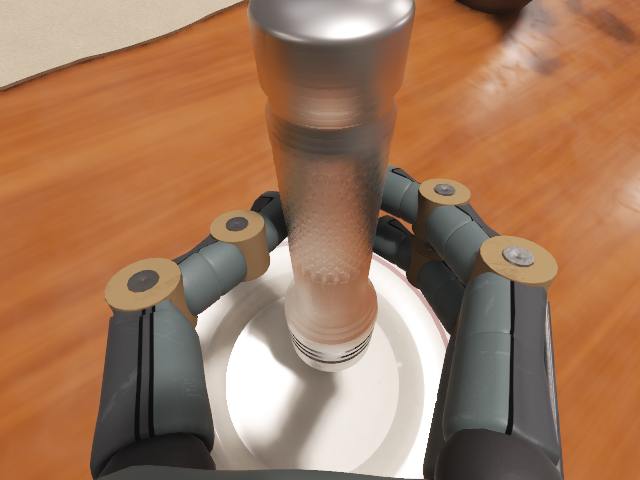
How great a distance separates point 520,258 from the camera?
71mm

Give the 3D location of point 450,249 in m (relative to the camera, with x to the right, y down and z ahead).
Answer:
(0.031, 0.002, 0.083)

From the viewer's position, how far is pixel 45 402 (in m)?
0.199

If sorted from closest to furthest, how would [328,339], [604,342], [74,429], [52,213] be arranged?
[328,339] < [74,429] < [52,213] < [604,342]

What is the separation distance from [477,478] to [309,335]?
0.355 feet

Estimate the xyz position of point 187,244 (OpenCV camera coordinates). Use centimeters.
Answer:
(-9.5, 0.3, 25.1)

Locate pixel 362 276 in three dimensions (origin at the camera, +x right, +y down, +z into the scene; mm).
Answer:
(15, 13, 122)

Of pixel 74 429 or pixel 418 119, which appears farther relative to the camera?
pixel 418 119

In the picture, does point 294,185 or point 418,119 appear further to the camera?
point 418,119

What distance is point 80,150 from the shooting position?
0.869 feet

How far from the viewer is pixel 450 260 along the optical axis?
0.083 m

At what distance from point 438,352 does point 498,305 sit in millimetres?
188

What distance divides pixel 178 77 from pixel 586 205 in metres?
0.400

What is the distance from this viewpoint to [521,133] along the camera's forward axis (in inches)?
14.19

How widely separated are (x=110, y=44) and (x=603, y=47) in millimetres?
579

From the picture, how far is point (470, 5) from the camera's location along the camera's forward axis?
43.2 cm

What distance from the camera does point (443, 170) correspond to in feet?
1.055

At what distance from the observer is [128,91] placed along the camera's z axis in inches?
11.58

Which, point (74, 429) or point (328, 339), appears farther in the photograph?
point (74, 429)

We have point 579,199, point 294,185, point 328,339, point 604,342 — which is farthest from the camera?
point 579,199

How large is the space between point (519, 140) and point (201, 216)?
0.319m

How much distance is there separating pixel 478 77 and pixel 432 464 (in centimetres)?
41.8

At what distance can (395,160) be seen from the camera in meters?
0.316
